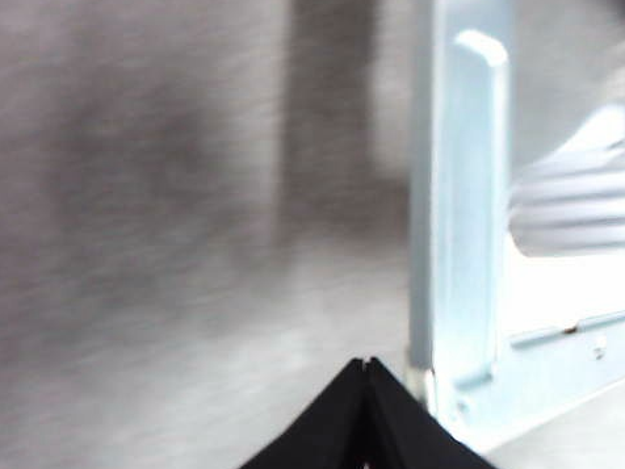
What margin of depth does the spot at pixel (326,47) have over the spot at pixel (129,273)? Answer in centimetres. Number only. 3.5
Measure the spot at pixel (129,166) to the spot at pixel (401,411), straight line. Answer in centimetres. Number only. 7.5
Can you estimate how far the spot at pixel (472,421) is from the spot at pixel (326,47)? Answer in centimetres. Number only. 10.7
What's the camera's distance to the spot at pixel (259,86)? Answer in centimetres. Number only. 15.0
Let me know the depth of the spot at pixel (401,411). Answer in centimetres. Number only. 10.1
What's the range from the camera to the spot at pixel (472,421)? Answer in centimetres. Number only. 14.8
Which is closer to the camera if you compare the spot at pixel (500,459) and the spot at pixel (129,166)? spot at pixel (129,166)
